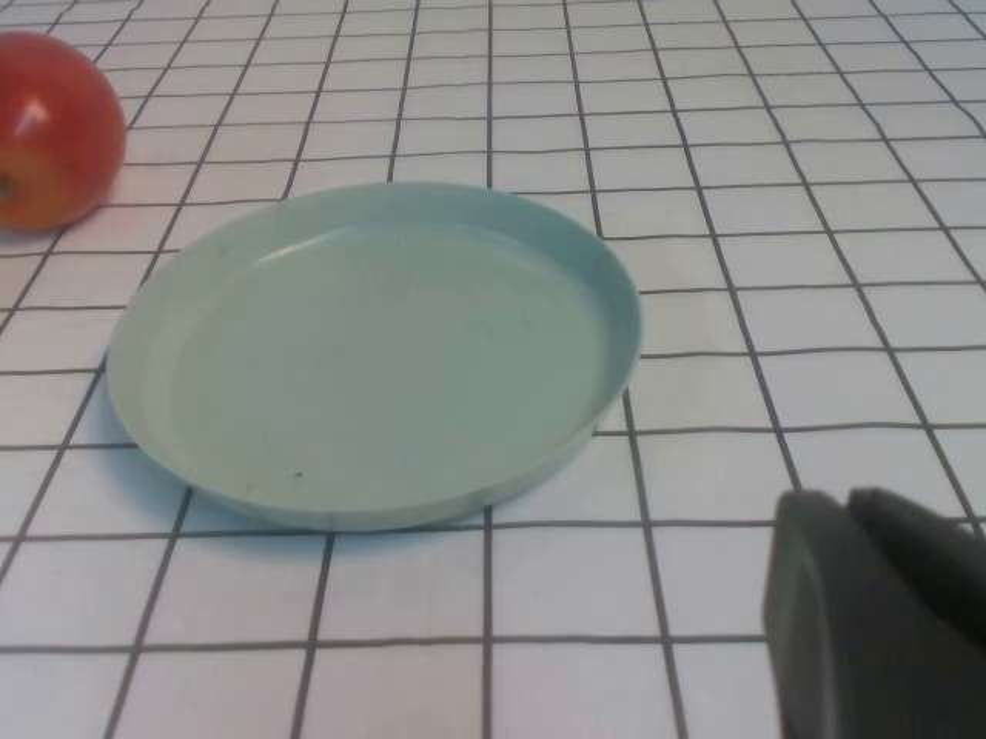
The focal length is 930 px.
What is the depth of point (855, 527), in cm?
10.4
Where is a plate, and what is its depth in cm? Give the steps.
Pixel: (375, 354)
Edge pixels: (108, 357), (637, 357)
Apparent size = 637 − 108 = 529 px
Physical size ≈ 18.7 cm
Distance from the camera = focal length × physical size ÷ apparent size = 930 × 18.7 ÷ 529 = 32.9 cm
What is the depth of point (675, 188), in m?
0.451
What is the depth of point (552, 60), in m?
0.584
